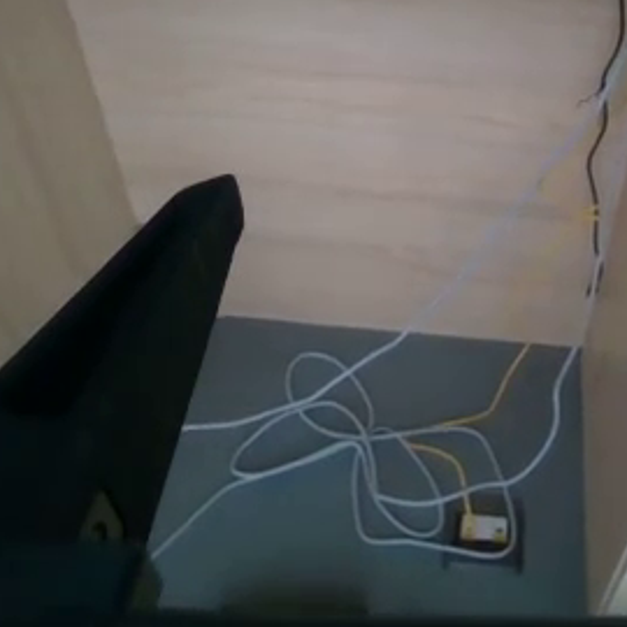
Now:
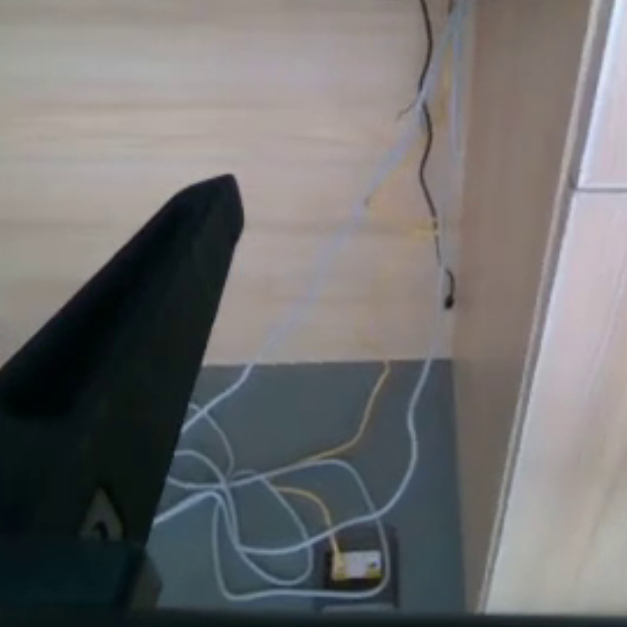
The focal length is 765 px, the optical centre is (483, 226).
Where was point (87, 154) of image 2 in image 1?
[285, 116]
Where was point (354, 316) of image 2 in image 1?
[496, 295]
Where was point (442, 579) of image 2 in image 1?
[561, 553]
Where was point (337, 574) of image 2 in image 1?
[466, 534]
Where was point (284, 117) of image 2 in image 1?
[468, 97]
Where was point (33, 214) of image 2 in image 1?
[228, 168]
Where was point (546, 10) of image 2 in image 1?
out of view
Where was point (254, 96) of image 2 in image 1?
[444, 75]
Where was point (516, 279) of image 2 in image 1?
out of view
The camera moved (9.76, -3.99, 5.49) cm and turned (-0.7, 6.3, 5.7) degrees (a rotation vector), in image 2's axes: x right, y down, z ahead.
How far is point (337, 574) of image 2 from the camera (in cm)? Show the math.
In image 1: (466, 534)
Lens distortion: small
With the camera's turn undone = (466, 534) rotated by (0.7, -6.3, -5.7) degrees = (412, 529)
Parallax in x = 412 - 337 = 75 px
Pixels from centre = 412 - 483 = -71 px
Depth = (focal length * move right - pixels from centre * move ahead) / parallax = (765 * 9.76 - (-71) * 5.49) / 75 = (7466.4 - (-389.79)) / 75 = 7856.19 / 75 = 104.7 cm
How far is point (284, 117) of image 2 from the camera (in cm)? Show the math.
In image 1: (468, 97)
Lens distortion: small
With the camera's turn undone = (468, 97) rotated by (0.7, -6.3, -5.7) degrees = (370, 93)
Parallax in x = 370 - 284 = 86 px
Pixels from centre = 370 - 483 = -113 px
Depth = (focal length * move right - pixels from centre * move ahead) / parallax = (765 * 9.76 - (-113) * 5.49) / 86 = (7466.4 - (-620.37)) / 86 = 8086.77 / 86 = 94.0 cm
